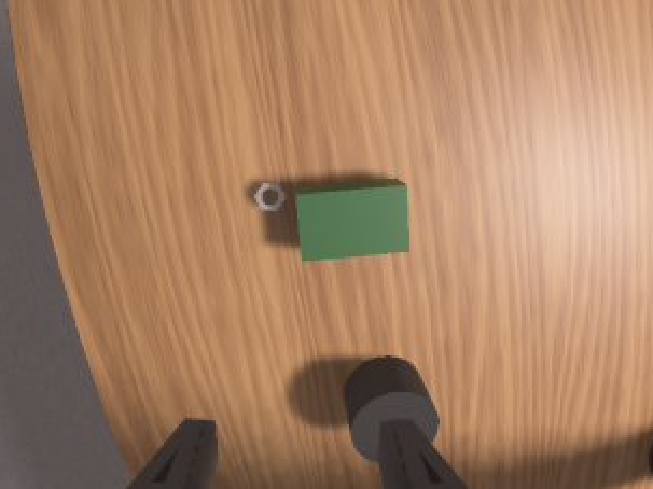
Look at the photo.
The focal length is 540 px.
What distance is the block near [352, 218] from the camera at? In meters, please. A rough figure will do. 0.30 meters
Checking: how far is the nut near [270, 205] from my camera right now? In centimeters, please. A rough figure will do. 32 centimeters
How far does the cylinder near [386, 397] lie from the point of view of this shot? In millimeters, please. 314 millimeters
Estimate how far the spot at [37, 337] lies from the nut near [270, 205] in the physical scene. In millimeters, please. 1012 millimeters
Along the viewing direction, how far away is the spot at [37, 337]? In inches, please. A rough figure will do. 43 inches
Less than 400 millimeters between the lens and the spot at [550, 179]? yes
